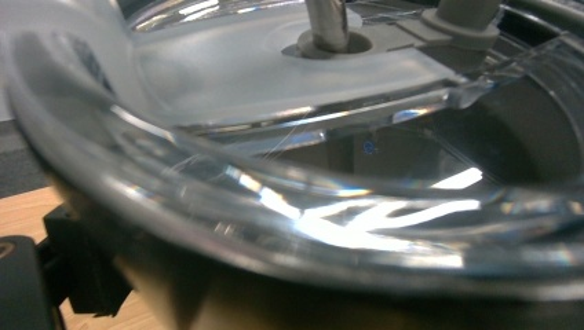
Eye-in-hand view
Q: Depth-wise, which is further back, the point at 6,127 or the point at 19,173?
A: The point at 6,127.
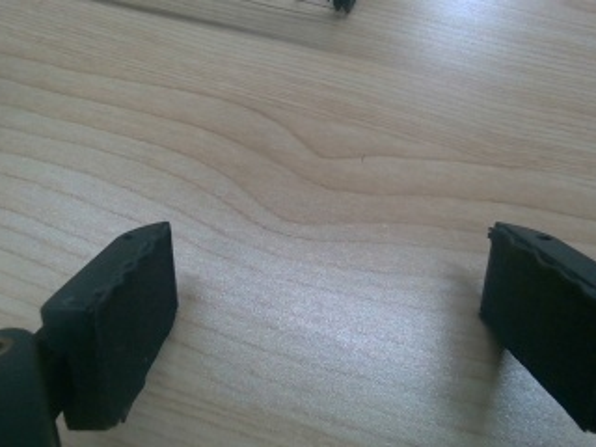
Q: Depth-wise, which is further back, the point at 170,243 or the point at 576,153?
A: The point at 576,153.
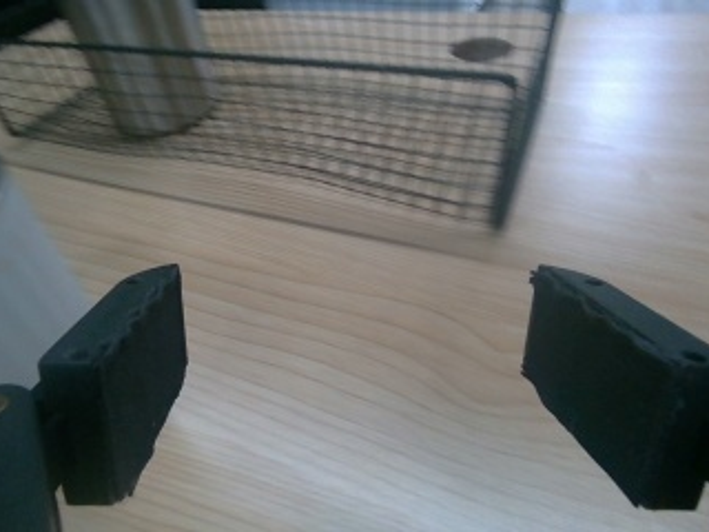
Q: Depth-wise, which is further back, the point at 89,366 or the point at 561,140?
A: The point at 561,140.
